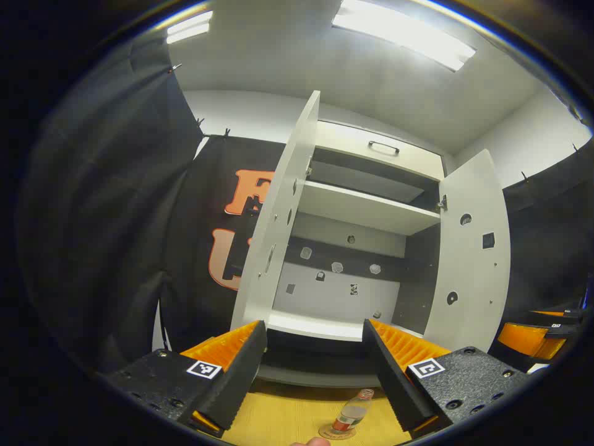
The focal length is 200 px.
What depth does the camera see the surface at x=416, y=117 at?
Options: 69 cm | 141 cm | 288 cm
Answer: 141 cm
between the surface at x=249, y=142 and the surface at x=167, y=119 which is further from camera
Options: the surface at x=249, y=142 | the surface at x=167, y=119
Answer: the surface at x=249, y=142
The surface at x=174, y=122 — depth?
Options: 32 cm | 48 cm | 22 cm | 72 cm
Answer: 72 cm
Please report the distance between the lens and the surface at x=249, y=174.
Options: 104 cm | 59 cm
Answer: 104 cm
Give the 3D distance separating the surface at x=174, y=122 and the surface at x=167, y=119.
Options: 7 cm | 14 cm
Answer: 7 cm
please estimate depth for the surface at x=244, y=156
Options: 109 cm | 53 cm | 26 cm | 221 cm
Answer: 109 cm
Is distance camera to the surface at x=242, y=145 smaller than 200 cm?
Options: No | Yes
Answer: Yes
